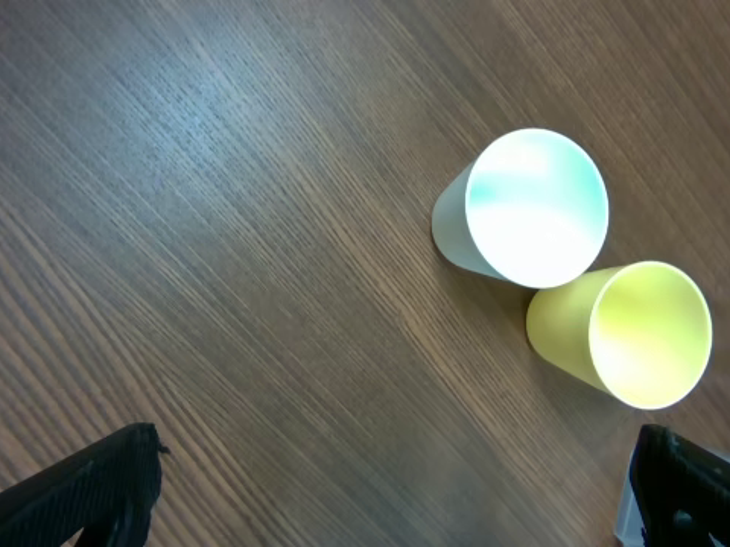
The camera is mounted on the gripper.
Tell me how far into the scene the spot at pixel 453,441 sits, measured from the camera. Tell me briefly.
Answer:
Somewhere near 31.0 cm.
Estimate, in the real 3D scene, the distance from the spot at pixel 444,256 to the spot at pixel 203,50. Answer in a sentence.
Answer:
It comes to 18.5 cm.
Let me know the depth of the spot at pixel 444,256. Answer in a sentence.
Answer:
I'd say 31.0 cm.
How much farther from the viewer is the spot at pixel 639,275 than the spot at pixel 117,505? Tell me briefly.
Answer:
16.7 cm farther.
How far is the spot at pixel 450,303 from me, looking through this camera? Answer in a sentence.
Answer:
It's about 31.1 cm away.
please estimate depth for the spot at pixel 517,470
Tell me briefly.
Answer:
31.8 cm, roughly.
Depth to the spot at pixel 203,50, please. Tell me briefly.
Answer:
Looks like 28.6 cm.
